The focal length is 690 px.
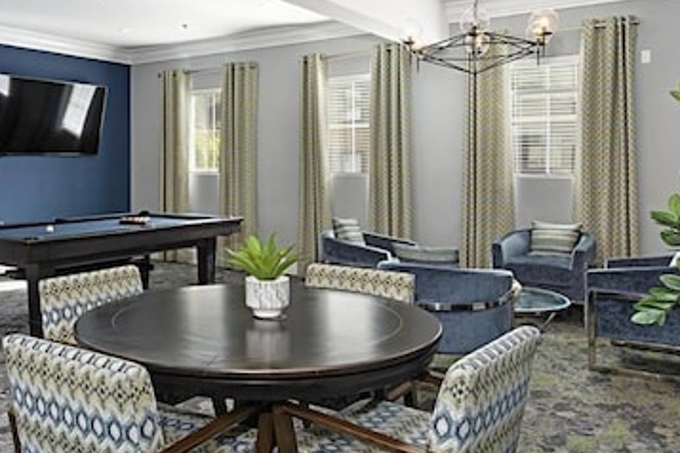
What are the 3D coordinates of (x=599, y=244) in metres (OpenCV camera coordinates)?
(2.26, 0.14, 6.52)

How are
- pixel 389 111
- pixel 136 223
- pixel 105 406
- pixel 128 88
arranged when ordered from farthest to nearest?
1. pixel 128 88
2. pixel 389 111
3. pixel 136 223
4. pixel 105 406

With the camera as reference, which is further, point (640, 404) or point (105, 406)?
point (640, 404)

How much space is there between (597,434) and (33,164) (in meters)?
7.00

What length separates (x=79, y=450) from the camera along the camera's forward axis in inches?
74.7

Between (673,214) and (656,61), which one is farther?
(656,61)

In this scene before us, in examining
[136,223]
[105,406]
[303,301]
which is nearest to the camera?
[105,406]

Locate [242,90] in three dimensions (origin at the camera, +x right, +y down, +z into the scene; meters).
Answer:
(-1.23, -1.72, 8.48)

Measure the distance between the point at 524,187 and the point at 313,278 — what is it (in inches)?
157

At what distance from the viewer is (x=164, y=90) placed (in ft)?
29.9

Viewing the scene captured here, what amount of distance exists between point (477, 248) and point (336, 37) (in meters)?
2.89

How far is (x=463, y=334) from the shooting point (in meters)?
4.32

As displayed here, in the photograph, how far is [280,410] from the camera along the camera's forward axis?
209 cm

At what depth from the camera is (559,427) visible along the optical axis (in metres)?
3.85

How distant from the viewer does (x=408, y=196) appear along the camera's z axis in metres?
7.44

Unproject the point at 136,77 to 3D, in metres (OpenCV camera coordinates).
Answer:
(-2.94, -2.15, 9.50)

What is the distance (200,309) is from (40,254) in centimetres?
252

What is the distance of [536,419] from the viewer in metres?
3.94

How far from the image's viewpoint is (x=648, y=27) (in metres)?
6.36

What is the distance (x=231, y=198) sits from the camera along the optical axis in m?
8.69

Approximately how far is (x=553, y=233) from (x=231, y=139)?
4.06 m

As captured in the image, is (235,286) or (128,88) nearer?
(235,286)

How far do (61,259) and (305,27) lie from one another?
4327mm
